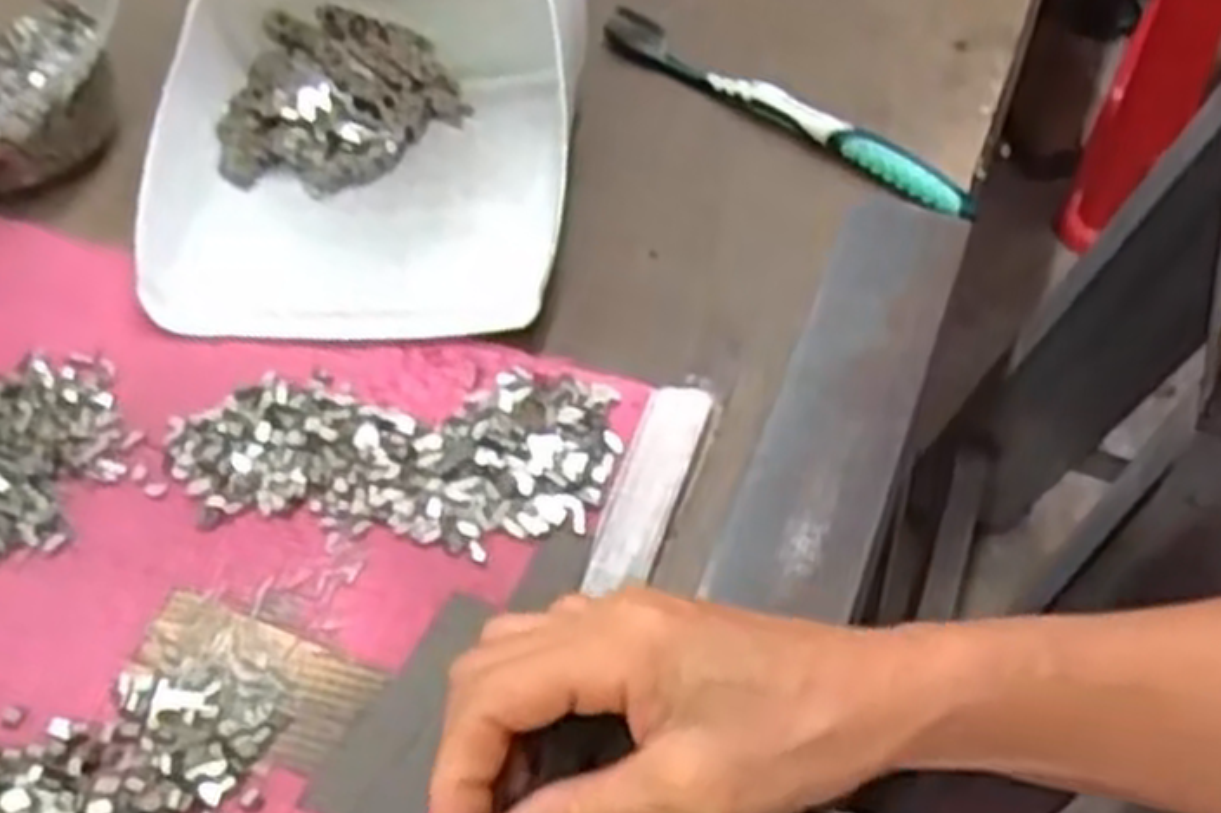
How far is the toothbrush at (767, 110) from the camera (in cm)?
58.3
